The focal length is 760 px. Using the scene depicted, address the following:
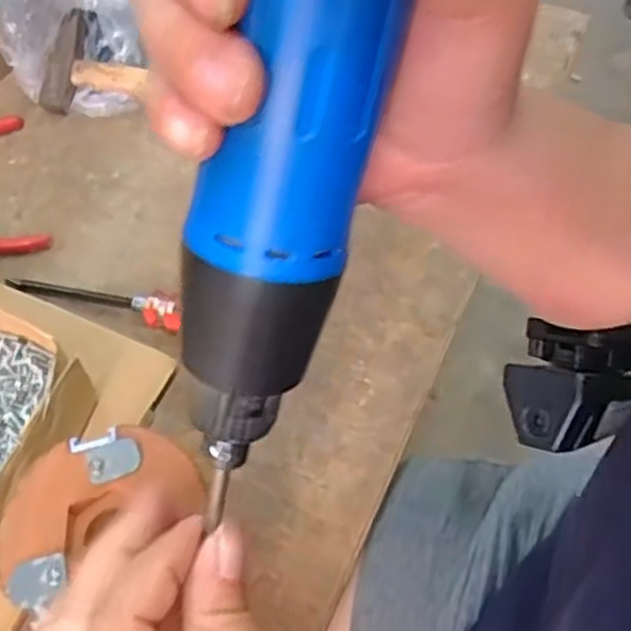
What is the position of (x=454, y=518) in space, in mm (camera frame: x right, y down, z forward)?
(76, 110, 441)

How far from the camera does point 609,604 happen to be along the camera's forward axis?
215 millimetres

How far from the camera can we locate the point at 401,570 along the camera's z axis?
0.430 meters

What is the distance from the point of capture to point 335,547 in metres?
0.384

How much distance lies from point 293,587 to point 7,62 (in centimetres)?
40.7

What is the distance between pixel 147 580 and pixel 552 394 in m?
0.156

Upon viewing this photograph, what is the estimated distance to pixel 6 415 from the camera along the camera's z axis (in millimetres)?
368

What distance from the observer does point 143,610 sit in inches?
7.91

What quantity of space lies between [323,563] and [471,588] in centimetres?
8.7

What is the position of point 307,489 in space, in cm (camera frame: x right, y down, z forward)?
(-0.5, 8.6, 40.0)

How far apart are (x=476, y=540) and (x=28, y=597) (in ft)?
0.786

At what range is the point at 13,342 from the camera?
1.264 feet

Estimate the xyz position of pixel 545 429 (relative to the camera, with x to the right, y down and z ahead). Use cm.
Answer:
(8.3, 4.0, 28.5)

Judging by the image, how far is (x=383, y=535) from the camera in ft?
1.451

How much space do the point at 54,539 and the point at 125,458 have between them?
0.037 meters

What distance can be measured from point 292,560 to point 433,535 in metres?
0.093

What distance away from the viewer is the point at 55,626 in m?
0.210

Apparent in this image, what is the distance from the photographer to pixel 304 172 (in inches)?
6.01
